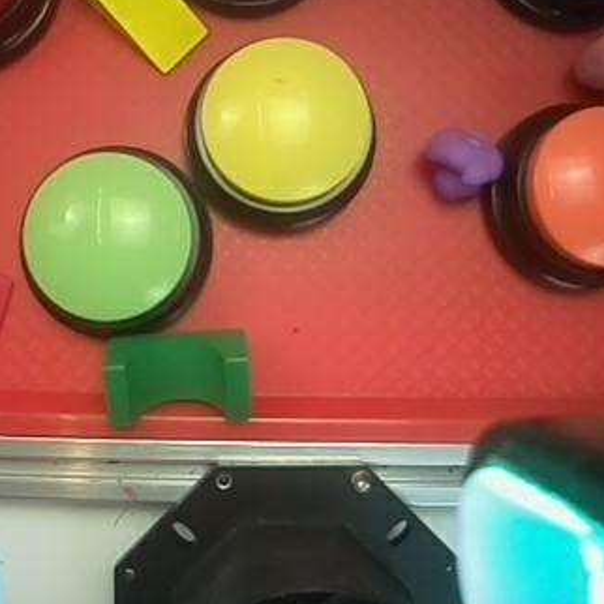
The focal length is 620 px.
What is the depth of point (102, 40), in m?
0.295
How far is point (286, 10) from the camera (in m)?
0.298
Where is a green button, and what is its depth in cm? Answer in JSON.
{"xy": [111, 233], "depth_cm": 25.8}
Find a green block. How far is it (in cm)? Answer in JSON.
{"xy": [175, 377], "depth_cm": 27.3}
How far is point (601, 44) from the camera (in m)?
0.279
